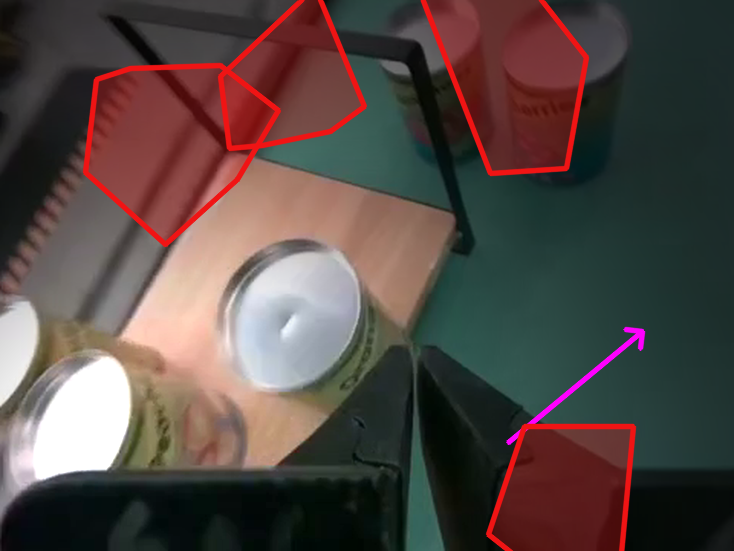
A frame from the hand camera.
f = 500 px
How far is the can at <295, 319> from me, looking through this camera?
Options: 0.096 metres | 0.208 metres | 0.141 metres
0.208 metres
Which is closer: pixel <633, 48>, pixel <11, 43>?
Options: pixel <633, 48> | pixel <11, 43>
pixel <633, 48>
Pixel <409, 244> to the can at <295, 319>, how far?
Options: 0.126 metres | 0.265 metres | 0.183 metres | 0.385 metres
0.126 metres
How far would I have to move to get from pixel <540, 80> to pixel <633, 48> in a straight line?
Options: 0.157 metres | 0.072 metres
0.157 metres
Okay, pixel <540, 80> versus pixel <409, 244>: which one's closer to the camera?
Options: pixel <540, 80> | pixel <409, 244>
pixel <540, 80>
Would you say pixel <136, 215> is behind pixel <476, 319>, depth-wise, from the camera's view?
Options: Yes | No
Yes
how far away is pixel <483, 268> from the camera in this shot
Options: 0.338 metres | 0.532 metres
0.338 metres
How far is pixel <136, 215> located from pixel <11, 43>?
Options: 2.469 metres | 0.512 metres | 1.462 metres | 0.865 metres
1.462 metres
